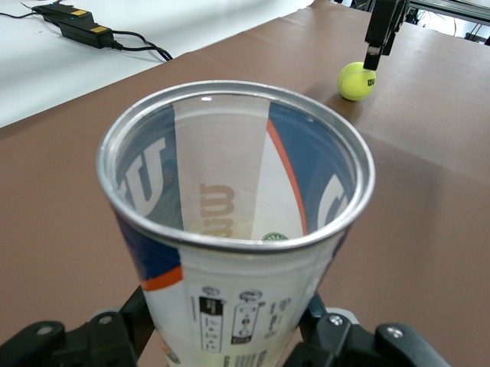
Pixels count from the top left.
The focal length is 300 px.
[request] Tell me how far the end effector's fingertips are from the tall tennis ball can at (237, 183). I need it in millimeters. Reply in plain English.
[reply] That's about 65 millimetres.
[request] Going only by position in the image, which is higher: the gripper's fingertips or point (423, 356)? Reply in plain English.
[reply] The gripper's fingertips are higher in the image.
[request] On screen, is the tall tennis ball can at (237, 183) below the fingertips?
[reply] No.
